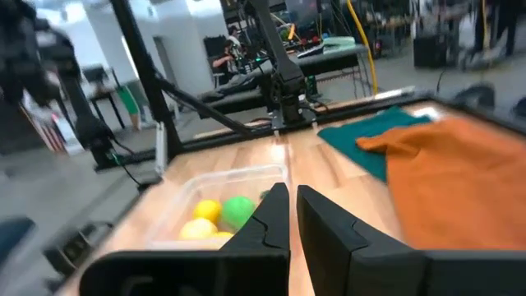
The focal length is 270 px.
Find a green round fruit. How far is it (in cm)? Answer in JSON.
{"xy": [240, 205], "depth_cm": 36.4}
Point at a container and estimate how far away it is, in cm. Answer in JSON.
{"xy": [219, 185], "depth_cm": 45.5}
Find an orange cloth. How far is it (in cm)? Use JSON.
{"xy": [457, 161], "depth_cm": 40.6}
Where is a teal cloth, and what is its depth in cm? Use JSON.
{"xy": [340, 136], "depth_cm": 62.5}
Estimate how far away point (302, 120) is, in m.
0.742
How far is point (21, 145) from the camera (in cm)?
452.6
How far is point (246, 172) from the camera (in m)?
0.443
